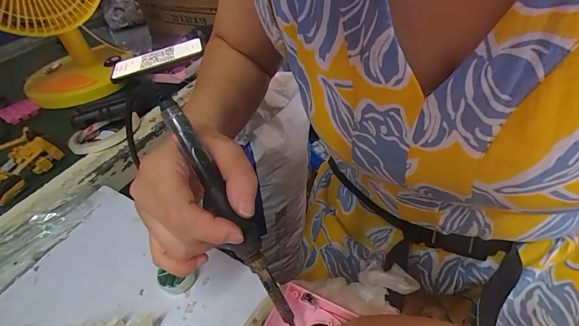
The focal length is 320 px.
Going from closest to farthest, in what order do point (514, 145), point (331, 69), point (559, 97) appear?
point (559, 97) < point (514, 145) < point (331, 69)

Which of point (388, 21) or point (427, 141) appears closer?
point (388, 21)

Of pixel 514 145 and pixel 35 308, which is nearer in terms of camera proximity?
pixel 514 145

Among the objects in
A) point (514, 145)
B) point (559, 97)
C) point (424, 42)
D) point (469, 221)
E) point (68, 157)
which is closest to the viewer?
point (559, 97)

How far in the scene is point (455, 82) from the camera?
0.189m

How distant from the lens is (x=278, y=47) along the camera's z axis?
29.6cm

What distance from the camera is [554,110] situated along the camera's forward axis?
0.172 m

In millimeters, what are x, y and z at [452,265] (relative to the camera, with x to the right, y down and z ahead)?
(170, 107, 337)

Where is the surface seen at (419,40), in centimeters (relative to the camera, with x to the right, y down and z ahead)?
(8.5, -8.0, 21.0)

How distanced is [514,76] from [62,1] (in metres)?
0.607

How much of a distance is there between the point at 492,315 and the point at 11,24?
0.695 m

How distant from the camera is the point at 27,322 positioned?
0.295m

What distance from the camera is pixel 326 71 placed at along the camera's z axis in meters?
0.236

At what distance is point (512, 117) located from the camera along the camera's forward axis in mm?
182

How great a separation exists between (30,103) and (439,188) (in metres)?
0.666

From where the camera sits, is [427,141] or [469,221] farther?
[469,221]

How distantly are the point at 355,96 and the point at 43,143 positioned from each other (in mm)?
433

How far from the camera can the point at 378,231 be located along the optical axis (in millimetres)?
374

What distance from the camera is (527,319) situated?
308mm

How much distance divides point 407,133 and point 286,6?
12.8cm

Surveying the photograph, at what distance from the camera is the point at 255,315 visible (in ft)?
0.788

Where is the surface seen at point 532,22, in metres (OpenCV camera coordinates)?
(0.121, -0.070, 0.160)

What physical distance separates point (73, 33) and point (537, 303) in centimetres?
79.5
